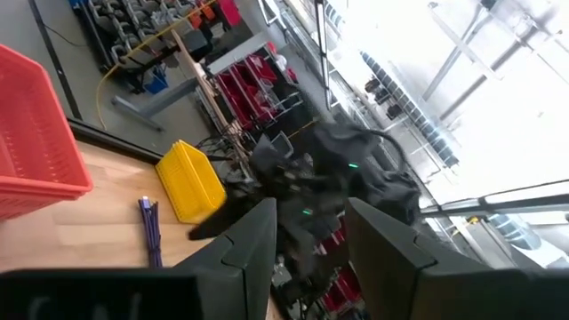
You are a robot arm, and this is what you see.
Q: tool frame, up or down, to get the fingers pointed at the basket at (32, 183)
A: Down.
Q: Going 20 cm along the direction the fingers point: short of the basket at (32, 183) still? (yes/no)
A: No.
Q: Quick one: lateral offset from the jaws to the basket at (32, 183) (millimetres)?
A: 192 mm to the left.
